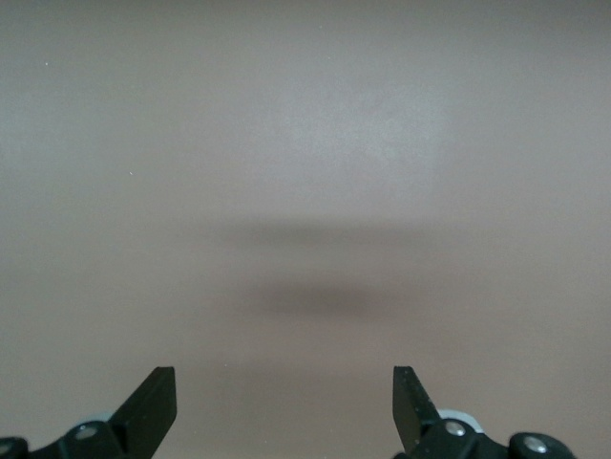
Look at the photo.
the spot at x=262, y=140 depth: 45.3cm
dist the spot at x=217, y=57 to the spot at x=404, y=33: 22.1cm
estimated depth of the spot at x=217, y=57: 44.2cm
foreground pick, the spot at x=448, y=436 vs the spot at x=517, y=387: the spot at x=448, y=436
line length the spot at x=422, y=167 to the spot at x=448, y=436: 37.9cm
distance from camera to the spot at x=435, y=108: 42.8cm
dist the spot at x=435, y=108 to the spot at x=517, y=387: 36.7cm
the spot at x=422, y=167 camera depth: 44.0cm
